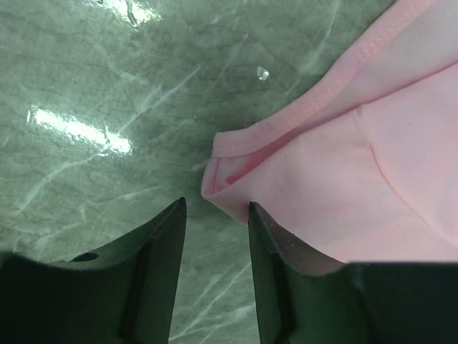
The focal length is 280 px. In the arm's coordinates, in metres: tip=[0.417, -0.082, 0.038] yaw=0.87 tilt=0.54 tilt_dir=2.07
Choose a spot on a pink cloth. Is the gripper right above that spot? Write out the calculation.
Pink cloth: pixel (352, 166)
Where the gripper would land: (212, 193)
Offset right in the picture ≈ 0.088 m
Offset up in the picture ≈ 0.012 m
Picture right, in the arm's axes = (cos(yaw), sin(yaw)) = (cos(0.87), sin(0.87)) = (0.645, 0.764)
Picture up, in the arm's axes = (-sin(yaw), cos(yaw)) = (-0.764, 0.645)
Move = offset right × picture right + offset up × picture up = 0.088 × (0.645, 0.764) + 0.012 × (-0.764, 0.645) = (0.048, 0.075) m
Goal = tip + move = (0.417, -0.082) + (0.048, 0.075) = (0.465, -0.007) m
Distance to move = √(0.048² + 0.075²) = 0.089 m
Lined up (within 0.02 m)? 0.089 ≥ 0.02, so no
